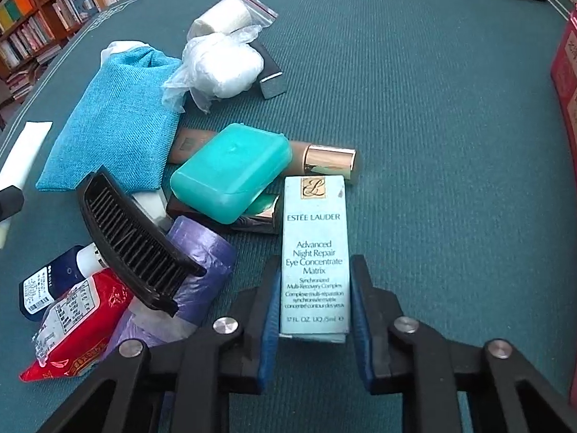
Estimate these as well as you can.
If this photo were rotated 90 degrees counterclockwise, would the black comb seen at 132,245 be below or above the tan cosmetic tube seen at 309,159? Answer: below
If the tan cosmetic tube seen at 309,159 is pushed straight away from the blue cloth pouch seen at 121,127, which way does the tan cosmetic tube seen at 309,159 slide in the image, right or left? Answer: right
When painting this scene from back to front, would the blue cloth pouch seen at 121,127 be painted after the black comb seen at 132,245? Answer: no
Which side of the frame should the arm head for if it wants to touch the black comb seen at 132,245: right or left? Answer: left
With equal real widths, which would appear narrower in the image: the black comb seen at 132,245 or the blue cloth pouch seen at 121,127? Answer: the blue cloth pouch
